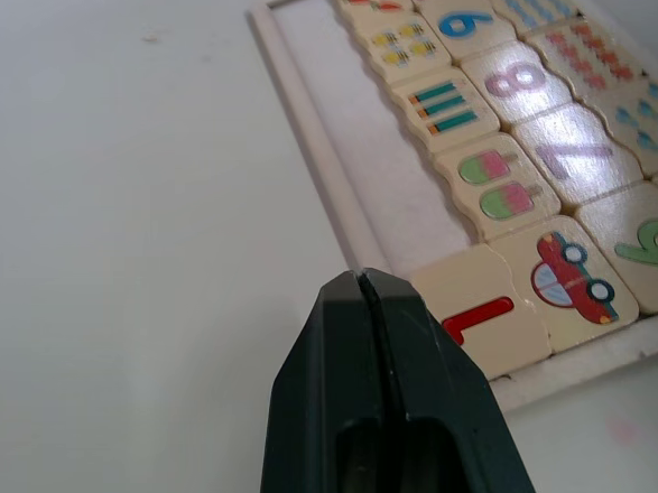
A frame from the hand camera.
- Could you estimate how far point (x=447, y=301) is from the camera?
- approximately 131 mm
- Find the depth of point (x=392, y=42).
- approximately 182 mm
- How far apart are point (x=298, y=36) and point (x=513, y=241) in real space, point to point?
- approximately 131 mm
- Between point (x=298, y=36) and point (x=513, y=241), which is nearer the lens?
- point (x=513, y=241)
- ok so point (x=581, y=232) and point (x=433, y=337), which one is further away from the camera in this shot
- point (x=581, y=232)
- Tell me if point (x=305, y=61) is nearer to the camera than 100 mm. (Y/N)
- N
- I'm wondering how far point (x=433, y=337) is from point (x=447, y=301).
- approximately 62 mm
